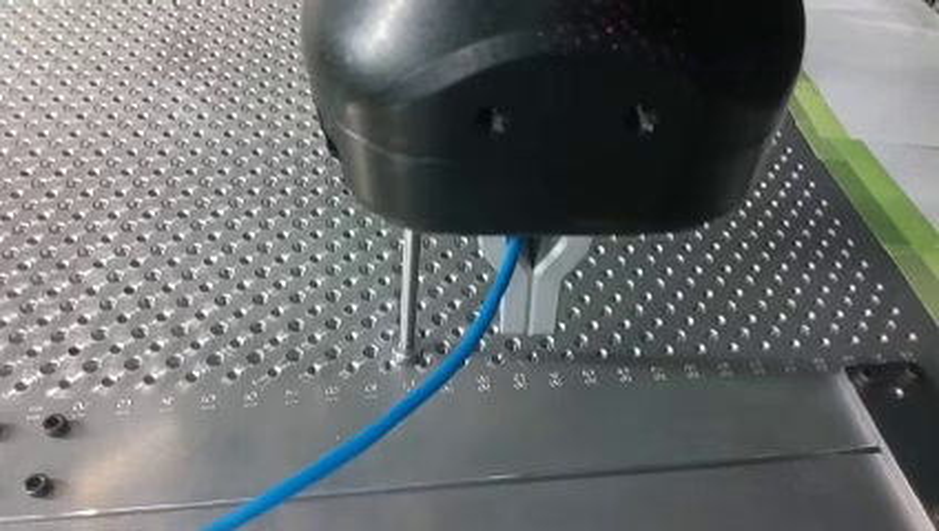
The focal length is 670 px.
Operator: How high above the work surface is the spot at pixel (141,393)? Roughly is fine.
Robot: about 0 mm
